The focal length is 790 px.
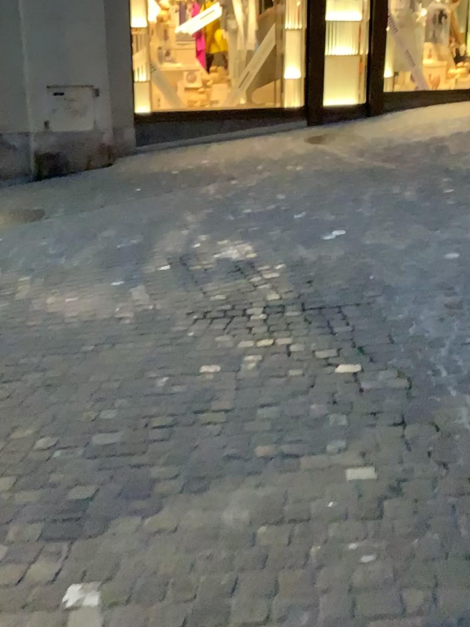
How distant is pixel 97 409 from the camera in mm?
3262

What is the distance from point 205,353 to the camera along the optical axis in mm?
3787

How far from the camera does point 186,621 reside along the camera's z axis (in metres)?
1.97

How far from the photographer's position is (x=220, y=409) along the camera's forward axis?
3.15 m

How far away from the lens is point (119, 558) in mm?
2241

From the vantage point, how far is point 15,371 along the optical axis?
377 centimetres

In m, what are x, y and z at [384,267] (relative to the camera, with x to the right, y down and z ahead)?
(0.92, -0.28, 4.87)

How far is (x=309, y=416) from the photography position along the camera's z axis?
118 inches

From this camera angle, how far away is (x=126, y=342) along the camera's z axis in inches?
160

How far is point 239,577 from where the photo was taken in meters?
2.12

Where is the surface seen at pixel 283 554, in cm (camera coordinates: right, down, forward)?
(13, 65, 219)

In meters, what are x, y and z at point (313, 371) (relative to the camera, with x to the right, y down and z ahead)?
(0.34, 0.25, 3.43)

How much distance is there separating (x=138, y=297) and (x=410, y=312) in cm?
166
